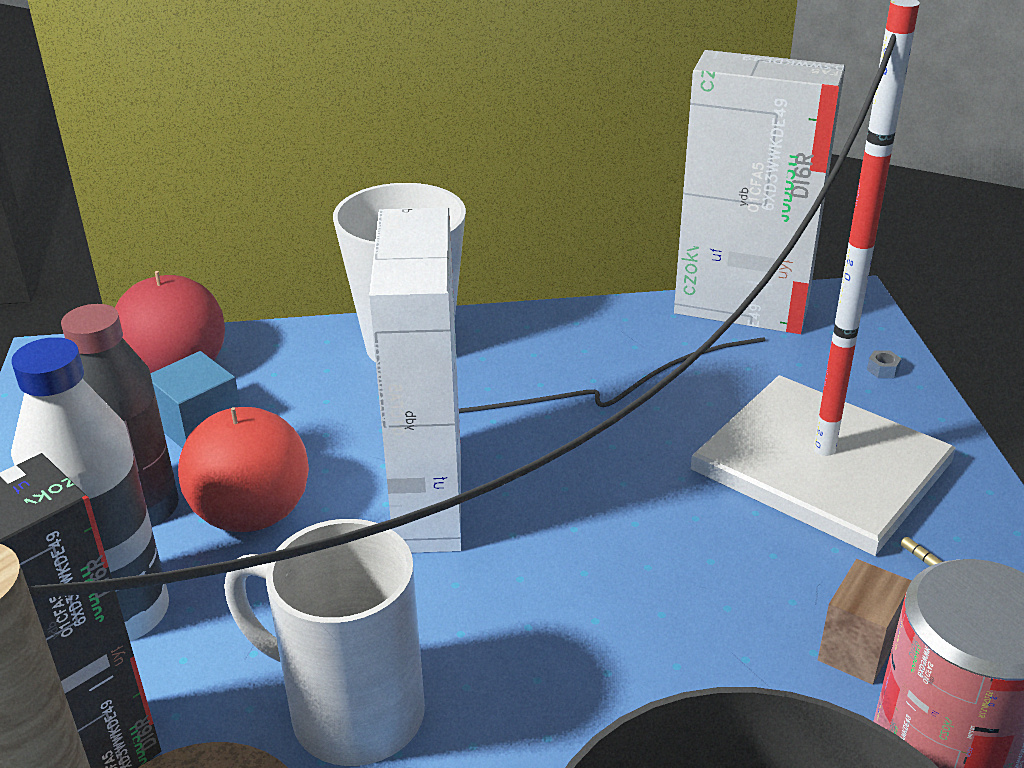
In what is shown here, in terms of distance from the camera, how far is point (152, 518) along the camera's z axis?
716mm

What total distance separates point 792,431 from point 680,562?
130mm

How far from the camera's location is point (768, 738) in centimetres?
50.9

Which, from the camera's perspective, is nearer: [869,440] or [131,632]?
[131,632]

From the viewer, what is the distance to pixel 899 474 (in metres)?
0.728

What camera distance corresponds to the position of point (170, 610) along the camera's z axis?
0.665 m

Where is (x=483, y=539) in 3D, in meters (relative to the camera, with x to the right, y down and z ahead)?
(-0.017, 0.091, 0.708)

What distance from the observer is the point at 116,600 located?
0.527 m

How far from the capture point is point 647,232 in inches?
48.46

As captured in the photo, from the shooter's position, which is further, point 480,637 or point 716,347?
point 716,347

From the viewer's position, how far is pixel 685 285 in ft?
2.903

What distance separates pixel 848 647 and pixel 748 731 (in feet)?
0.419

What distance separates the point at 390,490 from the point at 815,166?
36.1 centimetres

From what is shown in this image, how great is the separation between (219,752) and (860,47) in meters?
2.655

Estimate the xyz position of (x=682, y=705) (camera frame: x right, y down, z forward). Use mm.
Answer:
(70, 131, 495)

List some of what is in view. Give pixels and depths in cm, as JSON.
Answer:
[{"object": "block", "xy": [192, 394], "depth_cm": 75.7}]

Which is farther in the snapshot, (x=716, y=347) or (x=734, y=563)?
(x=716, y=347)

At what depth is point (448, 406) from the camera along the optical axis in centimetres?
63.8
